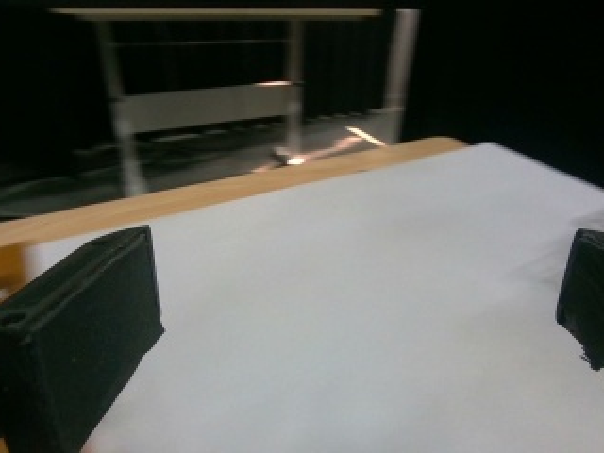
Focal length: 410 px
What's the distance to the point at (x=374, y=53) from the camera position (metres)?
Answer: It's 2.507 metres away.
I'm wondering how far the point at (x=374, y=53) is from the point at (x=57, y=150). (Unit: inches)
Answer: roughly 72.3 inches
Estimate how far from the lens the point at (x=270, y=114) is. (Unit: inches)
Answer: The point at (x=270, y=114) sits about 75.6 inches away.
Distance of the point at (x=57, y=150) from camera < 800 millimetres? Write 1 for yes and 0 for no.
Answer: 0
